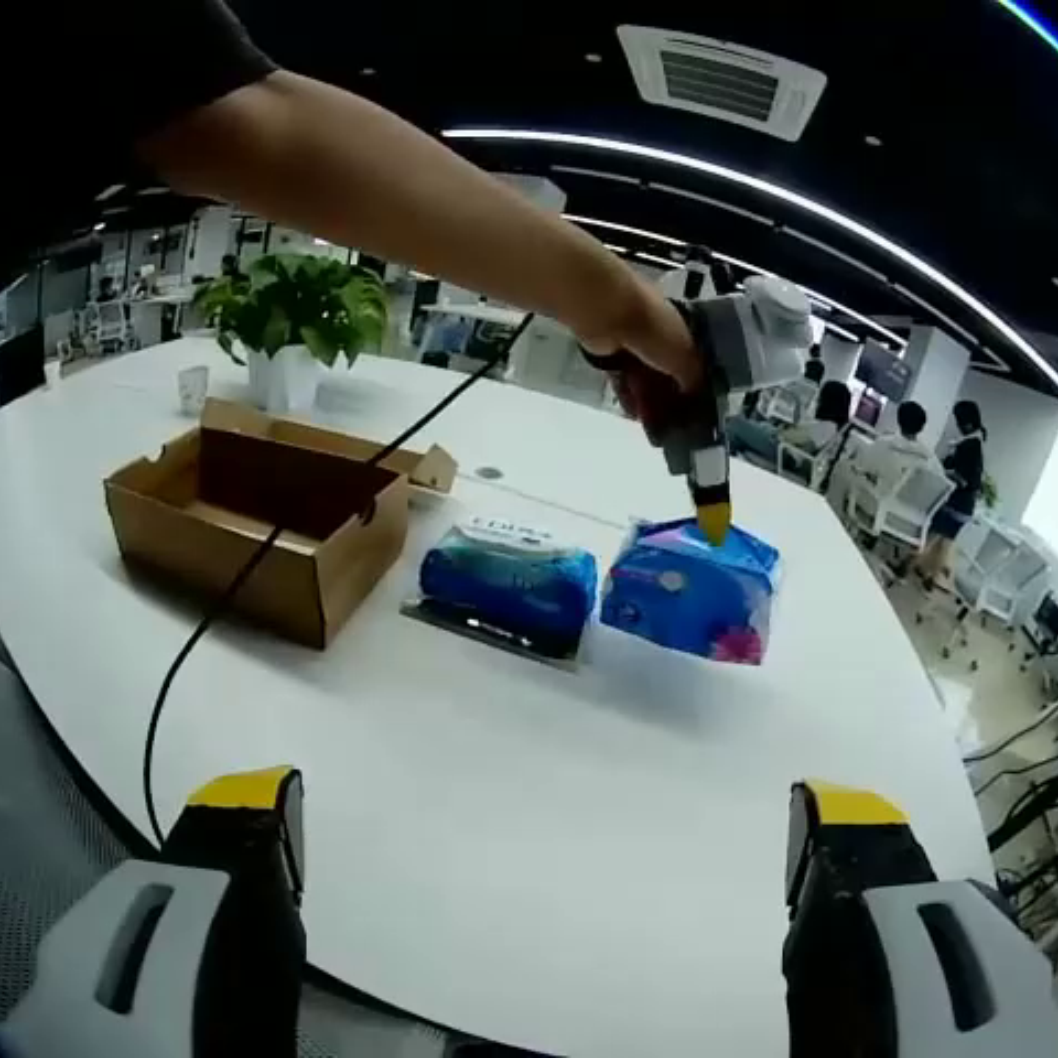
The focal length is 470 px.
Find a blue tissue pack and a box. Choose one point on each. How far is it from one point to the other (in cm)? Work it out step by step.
Blue tissue pack: at (682, 594), depth ~ 33.3 cm
Box: at (236, 497), depth ~ 44.8 cm
Difference across the image ~ 46.4 cm
Depth difference = 44.8 - 33.3 = 11.5 cm
Total distance = sqrt(difference across the image**2 + depth difference**2) = sqrt(46.4**2 + 11.5**2) = 47.8 cm
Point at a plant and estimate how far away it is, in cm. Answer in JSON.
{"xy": [318, 303], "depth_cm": 62.4}
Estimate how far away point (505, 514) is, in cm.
56.7
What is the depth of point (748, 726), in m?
0.358
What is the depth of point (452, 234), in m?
0.183
